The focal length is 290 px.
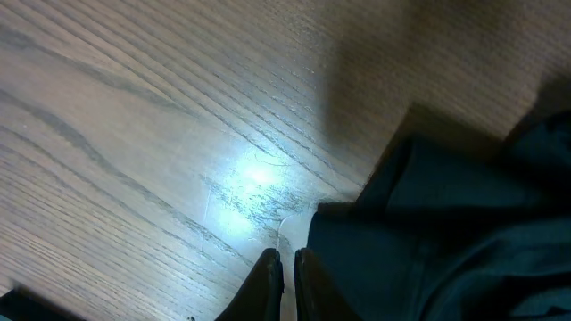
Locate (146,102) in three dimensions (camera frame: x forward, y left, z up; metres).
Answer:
(0.182, 0.089, 0.037)

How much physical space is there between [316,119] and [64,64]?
0.164 m

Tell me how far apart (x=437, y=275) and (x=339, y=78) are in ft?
0.400

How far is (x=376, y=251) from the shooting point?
0.166 metres

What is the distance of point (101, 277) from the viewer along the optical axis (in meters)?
0.220

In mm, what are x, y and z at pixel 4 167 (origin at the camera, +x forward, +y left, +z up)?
(206, 203, -4)

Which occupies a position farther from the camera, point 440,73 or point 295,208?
point 295,208

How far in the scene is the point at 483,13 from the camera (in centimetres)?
14.9

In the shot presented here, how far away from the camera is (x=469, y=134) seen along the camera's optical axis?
0.536 ft

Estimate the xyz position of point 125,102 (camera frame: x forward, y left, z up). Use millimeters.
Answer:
(184, 103, 38)

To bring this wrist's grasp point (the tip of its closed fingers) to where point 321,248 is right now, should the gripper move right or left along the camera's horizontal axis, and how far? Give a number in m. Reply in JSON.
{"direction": "right", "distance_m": 0.021}

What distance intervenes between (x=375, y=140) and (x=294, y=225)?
7.4 centimetres

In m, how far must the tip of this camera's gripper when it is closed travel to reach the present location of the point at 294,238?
0.098

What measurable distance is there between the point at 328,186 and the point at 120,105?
0.467ft

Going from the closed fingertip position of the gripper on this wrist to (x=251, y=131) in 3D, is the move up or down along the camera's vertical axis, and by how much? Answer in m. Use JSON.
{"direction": "up", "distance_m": 0.052}

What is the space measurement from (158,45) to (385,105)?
0.456 feet

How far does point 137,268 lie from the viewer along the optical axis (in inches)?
8.39

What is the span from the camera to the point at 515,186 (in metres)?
0.149

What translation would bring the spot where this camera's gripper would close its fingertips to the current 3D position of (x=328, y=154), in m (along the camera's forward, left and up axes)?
(0.081, -0.026, 0.038)

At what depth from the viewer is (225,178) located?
7.39 inches

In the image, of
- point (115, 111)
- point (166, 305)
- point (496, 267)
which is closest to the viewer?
point (496, 267)

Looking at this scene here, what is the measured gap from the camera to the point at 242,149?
0.596 feet

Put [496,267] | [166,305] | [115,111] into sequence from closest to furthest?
[496,267]
[115,111]
[166,305]

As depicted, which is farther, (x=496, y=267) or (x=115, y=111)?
(x=115, y=111)

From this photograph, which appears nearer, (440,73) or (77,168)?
(440,73)

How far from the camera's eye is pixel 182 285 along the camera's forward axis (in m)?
0.212

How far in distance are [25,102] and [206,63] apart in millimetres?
131
